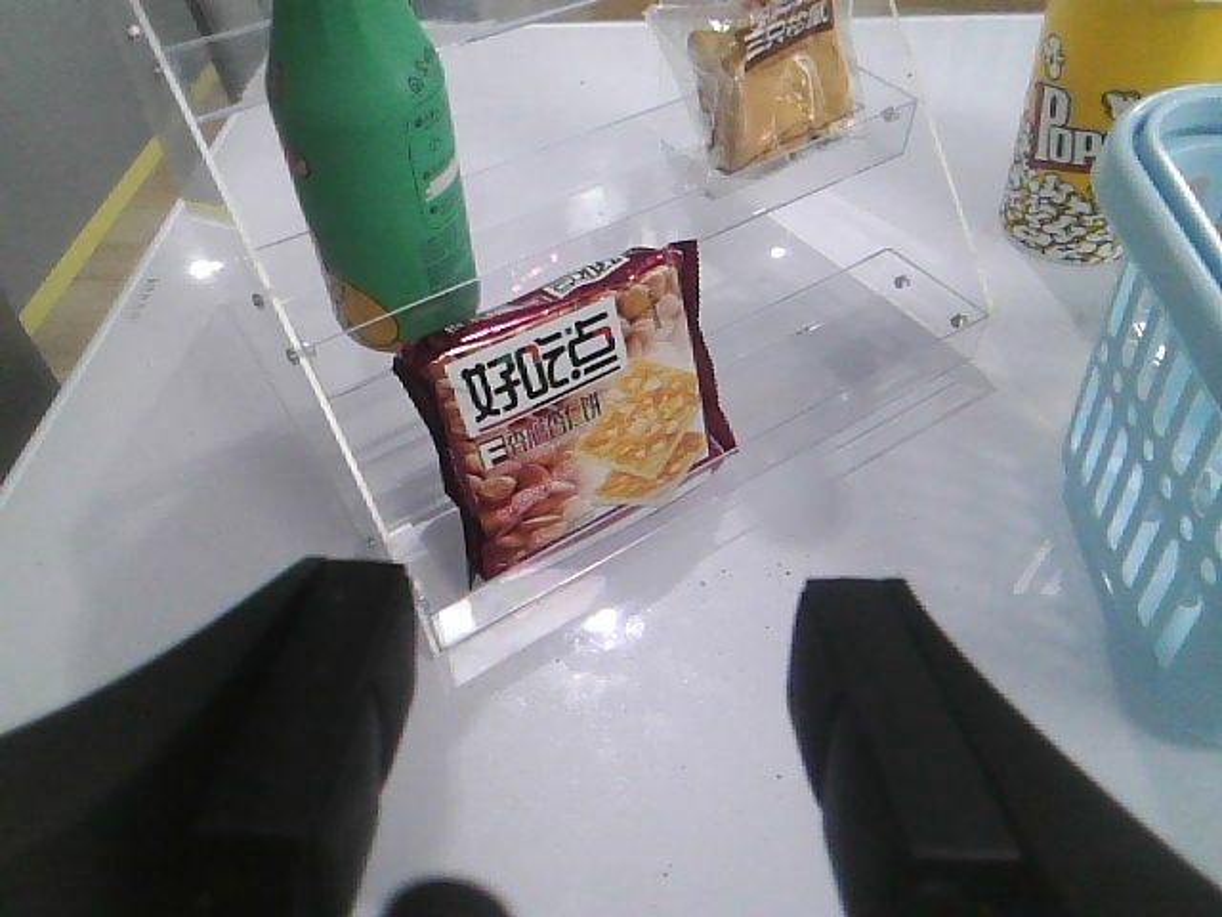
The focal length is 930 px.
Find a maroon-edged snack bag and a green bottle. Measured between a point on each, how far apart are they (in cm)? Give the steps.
Maroon-edged snack bag: pixel (569, 409), depth ≈ 40.6 cm
Green bottle: pixel (358, 100), depth ≈ 33.3 cm
Gap in the image plane ≈ 13.0 cm
Depth gap = 40.6 − 33.3 = 7.3 cm
Straight-line distance = √(gap in the image plane² + depth gap²) = √(13.0² + 7.3²) = 14.9 cm
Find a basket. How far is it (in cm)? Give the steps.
Position in the image: (1142, 444)
Edges: (1142, 102), (1142, 713)
Apparent size = 713 − 102 = 611 px
Real size ≈ 24.9 cm
Distance = focal length × real size / apparent size = 930 × 24.9 / 611 = 37.9 cm
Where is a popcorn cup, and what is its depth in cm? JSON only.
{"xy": [1110, 52], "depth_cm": 49.9}
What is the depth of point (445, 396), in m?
0.377
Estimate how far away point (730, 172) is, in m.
0.468
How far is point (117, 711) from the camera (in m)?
0.077
